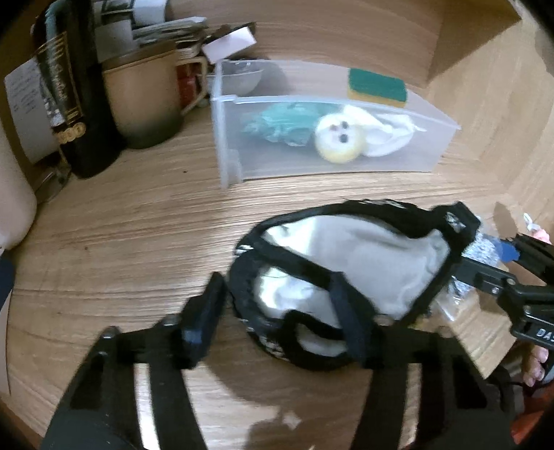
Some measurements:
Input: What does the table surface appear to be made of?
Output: Wood, or a wood-effect material.
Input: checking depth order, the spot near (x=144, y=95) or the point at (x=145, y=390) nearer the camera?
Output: the point at (x=145, y=390)
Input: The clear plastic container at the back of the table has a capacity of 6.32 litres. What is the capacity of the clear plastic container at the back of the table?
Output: The clear plastic container has a capacity of 6.32 litres.
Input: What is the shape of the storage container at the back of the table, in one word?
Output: Rectangular
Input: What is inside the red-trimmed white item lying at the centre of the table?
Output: Its trim is black, not red.
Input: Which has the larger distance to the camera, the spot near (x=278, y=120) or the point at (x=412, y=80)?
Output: the point at (x=412, y=80)
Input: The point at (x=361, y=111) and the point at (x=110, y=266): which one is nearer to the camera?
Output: the point at (x=110, y=266)
